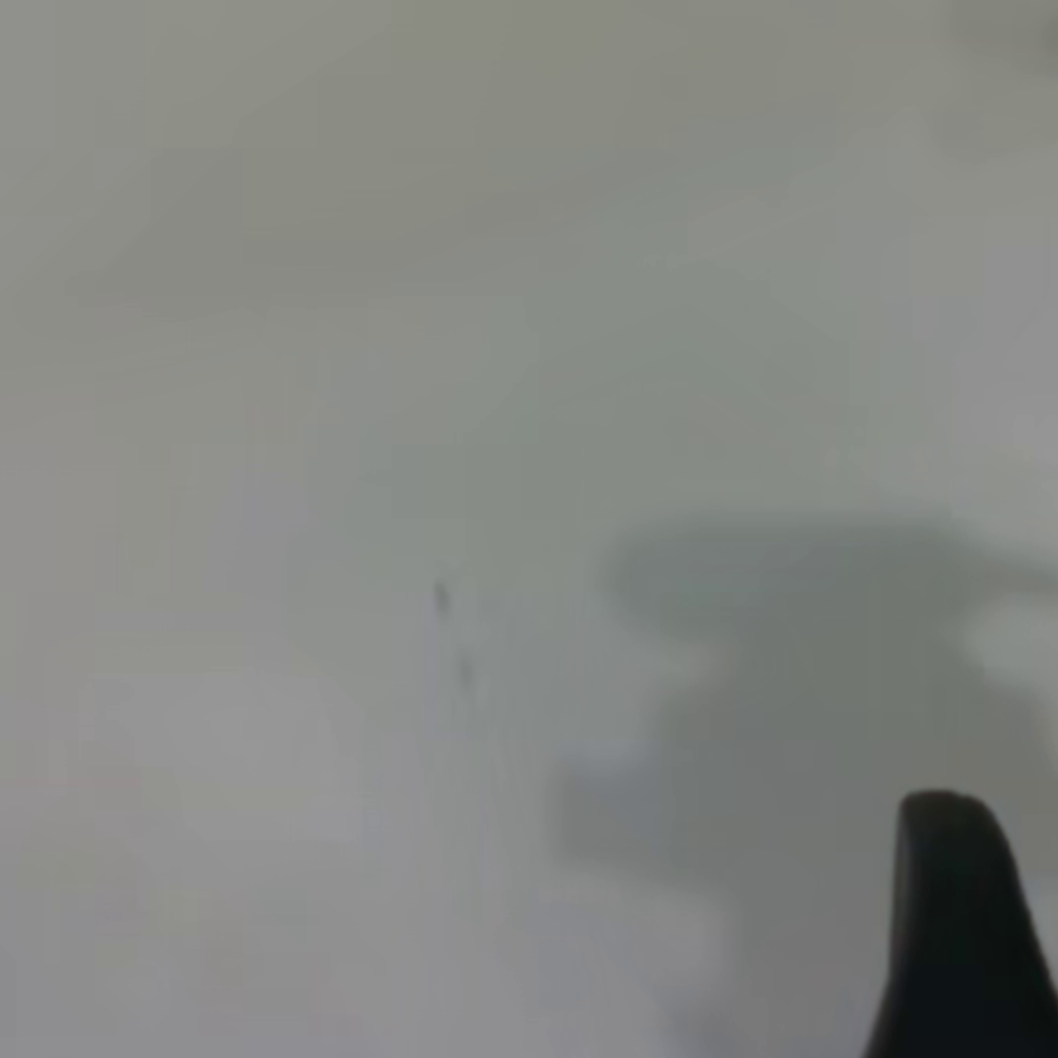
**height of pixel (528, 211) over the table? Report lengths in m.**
around 0.000 m

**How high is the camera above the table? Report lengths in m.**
around 0.411 m

